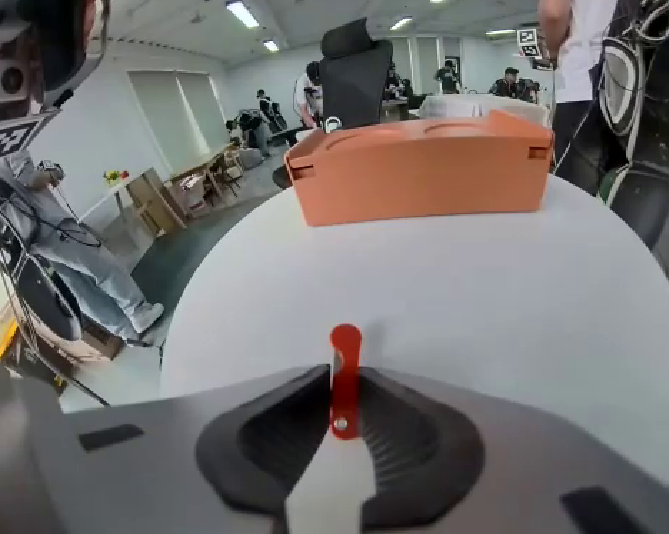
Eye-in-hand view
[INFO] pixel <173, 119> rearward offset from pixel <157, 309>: 142.1 cm.
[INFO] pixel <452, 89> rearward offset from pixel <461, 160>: 347.6 cm.
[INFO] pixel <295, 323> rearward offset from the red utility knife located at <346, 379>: 6.1 cm.
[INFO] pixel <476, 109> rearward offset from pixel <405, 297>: 62.6 cm.
